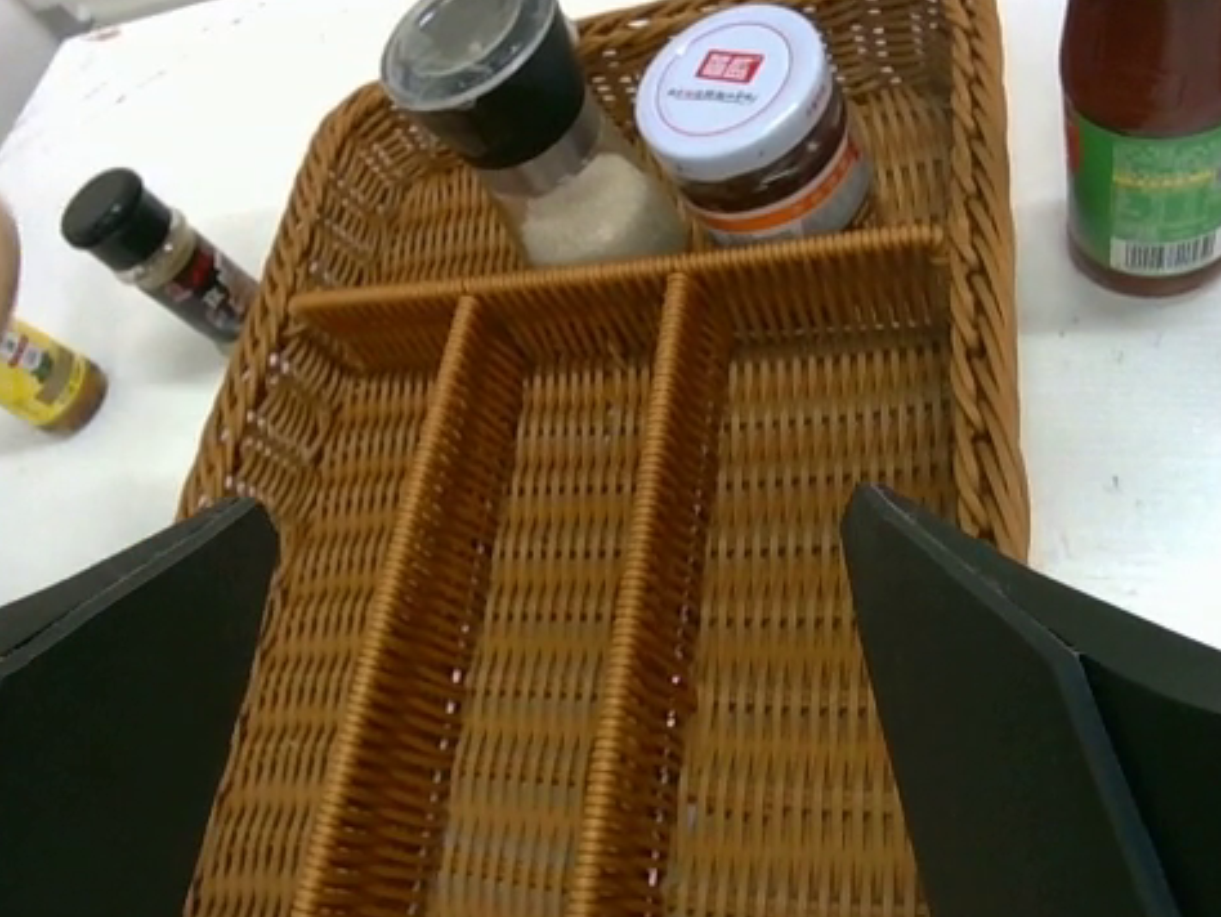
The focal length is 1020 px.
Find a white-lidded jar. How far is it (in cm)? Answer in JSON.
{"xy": [743, 104], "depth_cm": 30.4}
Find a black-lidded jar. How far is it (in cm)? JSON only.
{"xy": [117, 220], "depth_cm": 42.2}
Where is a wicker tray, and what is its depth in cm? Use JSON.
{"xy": [560, 740], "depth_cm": 33.3}
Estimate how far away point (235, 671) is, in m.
0.13
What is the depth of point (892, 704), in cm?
12.6
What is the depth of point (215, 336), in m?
0.49
